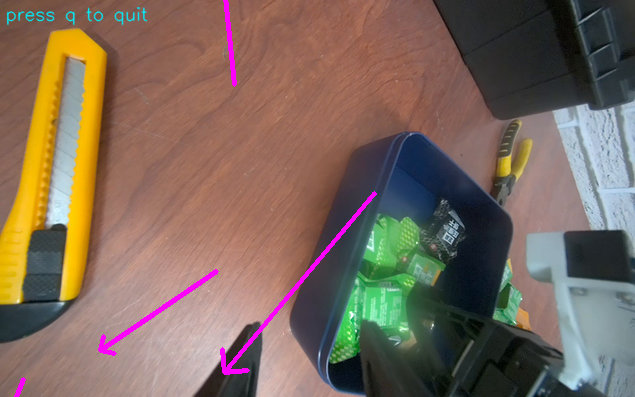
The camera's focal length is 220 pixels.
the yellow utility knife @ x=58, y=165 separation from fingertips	15.6 cm
